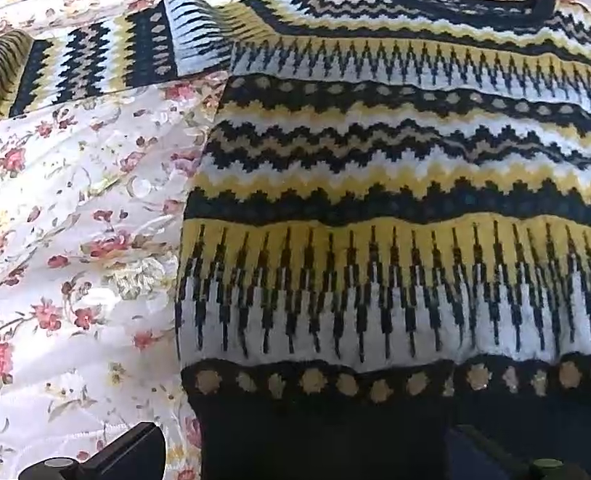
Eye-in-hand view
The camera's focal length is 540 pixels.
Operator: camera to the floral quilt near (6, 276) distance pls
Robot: 25.3 cm
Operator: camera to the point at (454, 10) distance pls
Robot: 47.0 cm
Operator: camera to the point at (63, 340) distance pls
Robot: 22.5 cm
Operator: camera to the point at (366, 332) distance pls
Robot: 23.2 cm
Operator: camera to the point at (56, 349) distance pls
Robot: 22.1 cm
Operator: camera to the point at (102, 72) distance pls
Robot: 41.2 cm
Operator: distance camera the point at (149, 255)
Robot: 26.8 cm
